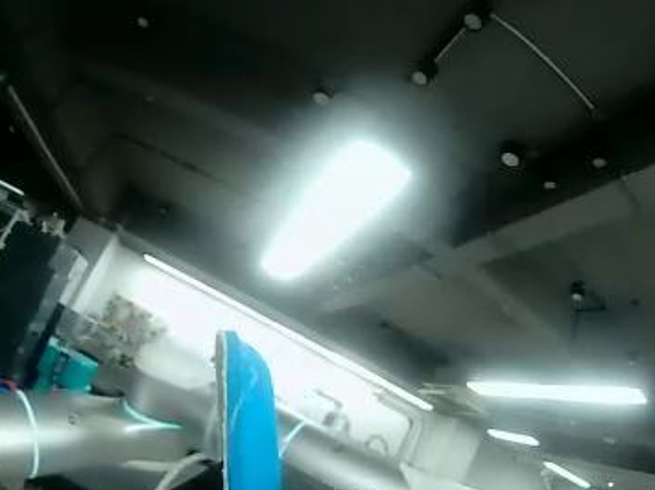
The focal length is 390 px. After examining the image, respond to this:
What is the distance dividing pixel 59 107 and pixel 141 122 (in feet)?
3.050

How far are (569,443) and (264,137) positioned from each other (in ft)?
21.944

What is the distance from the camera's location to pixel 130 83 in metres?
2.842

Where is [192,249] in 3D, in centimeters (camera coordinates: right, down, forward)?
(-205.5, 3.7, 577.0)

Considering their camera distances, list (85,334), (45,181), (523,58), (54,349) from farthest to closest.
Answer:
1. (85,334)
2. (45,181)
3. (523,58)
4. (54,349)

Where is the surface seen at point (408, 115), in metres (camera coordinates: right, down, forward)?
(0.557, -0.874, 2.474)

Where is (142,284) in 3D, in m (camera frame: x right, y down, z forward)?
(-2.923, 0.568, 5.712)

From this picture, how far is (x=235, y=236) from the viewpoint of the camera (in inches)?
211.15

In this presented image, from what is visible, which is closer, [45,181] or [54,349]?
[54,349]

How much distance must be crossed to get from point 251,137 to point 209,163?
1.091 metres

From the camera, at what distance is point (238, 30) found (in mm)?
2332

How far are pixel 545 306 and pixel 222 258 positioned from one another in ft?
14.758

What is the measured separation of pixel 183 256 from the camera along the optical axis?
5.660m

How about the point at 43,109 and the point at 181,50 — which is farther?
the point at 43,109

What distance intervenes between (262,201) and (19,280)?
3.020m

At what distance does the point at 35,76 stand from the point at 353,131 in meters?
2.925

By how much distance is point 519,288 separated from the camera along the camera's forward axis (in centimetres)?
331.1

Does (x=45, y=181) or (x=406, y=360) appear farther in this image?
(x=406, y=360)

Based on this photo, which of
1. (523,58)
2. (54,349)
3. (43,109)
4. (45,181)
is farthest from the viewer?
(45,181)

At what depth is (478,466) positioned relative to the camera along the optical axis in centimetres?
601.9

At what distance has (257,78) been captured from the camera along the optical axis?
8.818 ft

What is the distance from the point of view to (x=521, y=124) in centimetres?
208.9

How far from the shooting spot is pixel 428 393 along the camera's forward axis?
6008 millimetres
